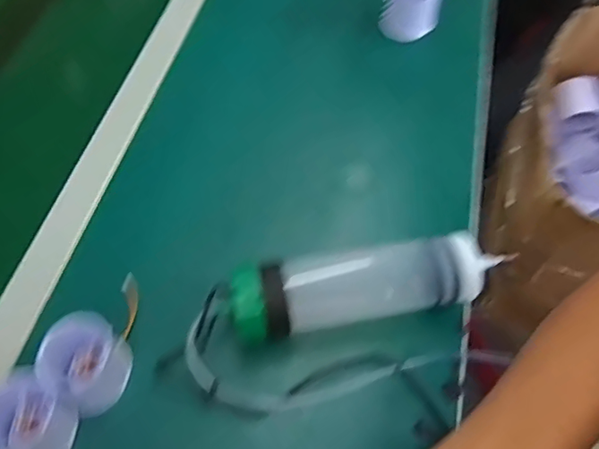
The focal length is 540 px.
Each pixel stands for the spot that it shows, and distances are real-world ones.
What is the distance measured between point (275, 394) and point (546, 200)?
1.029ft

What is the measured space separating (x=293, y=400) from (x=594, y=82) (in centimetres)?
59.9

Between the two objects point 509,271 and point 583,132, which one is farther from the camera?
point 583,132

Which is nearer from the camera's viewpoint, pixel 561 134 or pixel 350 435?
pixel 350 435

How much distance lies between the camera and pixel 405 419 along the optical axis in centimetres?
40.9

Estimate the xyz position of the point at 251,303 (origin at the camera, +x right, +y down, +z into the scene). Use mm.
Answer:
(-36, 59, 398)

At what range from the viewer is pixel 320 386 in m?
0.420

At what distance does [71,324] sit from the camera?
403 mm

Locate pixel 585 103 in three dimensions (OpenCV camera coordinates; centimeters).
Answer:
(37.3, -15.9, 72.4)

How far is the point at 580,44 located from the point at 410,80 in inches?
8.18

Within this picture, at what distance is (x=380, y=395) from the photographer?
42.5 cm

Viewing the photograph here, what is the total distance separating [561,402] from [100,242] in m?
0.414

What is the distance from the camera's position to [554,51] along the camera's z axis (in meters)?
0.692

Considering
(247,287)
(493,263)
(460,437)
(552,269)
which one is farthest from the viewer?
(552,269)

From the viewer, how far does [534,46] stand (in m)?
0.967

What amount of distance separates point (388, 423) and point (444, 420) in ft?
0.135

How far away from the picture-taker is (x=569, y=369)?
273 mm

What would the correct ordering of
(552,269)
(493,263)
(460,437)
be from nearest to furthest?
(460,437) < (493,263) < (552,269)

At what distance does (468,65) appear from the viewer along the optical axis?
70.8 cm

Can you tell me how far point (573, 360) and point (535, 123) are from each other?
0.378 meters

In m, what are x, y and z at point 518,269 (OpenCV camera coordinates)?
(0.248, 0.051, 0.624)

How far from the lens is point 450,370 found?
1.402 feet

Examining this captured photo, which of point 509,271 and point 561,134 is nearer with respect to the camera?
point 509,271
